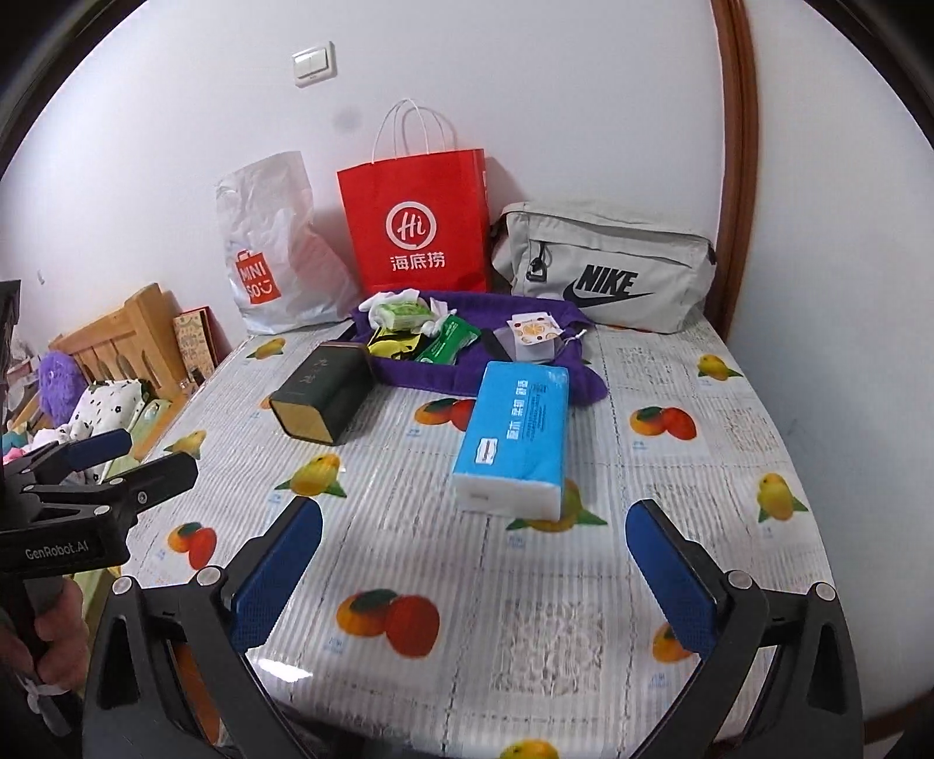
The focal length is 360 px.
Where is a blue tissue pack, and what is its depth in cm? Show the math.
Location: (516, 435)
Opposite edges: (464, 434), (565, 447)
Size in the image = √((565 − 464)² + (447 − 434)²) = 102 px
Actual size ≈ 8.7 cm
Distance from the camera = focal length × actual size ÷ size in the image = 360 × 8.7 ÷ 102 = 30.7 cm
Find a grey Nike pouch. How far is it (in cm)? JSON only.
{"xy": [607, 265], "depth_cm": 49.2}
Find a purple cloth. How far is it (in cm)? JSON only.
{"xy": [408, 379], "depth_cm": 45.1}
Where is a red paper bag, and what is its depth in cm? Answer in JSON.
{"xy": [414, 225], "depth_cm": 53.7}
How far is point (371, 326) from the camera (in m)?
0.55
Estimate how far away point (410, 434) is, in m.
0.40
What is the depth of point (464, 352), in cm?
50.5
